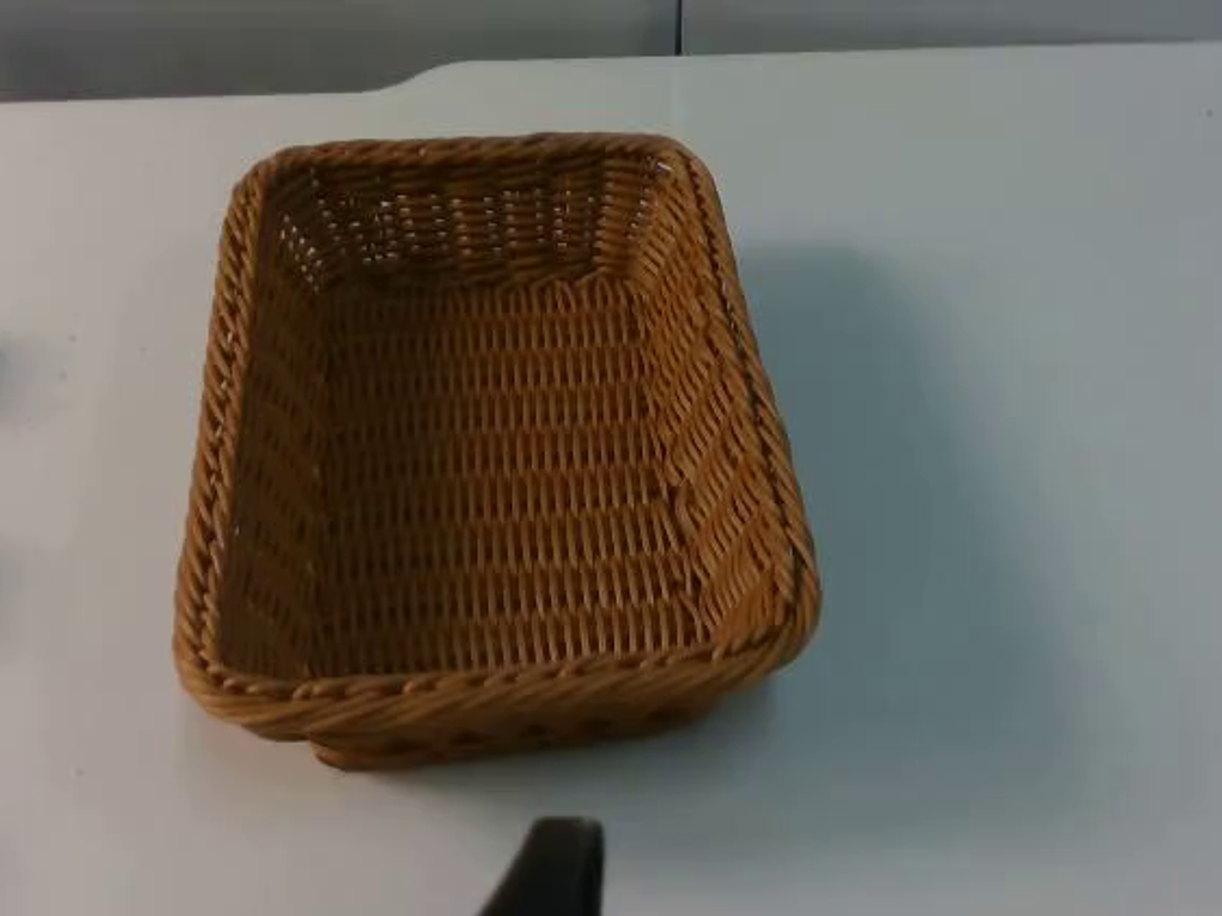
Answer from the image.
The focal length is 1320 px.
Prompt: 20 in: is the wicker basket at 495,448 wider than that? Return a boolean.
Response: false

